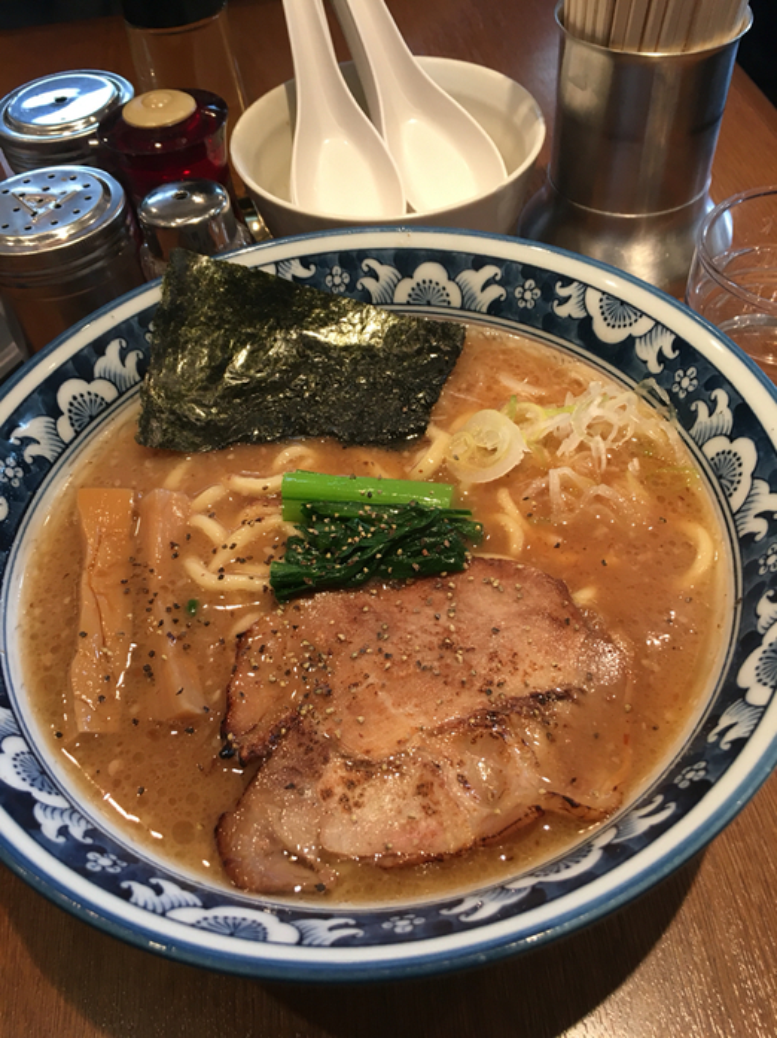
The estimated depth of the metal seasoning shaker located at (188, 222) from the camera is 0.329 metres.
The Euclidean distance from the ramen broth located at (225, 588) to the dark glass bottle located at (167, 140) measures 0.172 metres.
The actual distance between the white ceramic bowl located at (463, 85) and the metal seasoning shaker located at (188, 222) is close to 0.138 metres.
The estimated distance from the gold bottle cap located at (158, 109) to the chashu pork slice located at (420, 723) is 0.244 metres.
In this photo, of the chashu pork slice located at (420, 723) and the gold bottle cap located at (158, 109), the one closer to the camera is the chashu pork slice.
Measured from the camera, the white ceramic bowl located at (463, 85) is 0.391 metres away.
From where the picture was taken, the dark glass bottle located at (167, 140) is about 0.352 metres away.
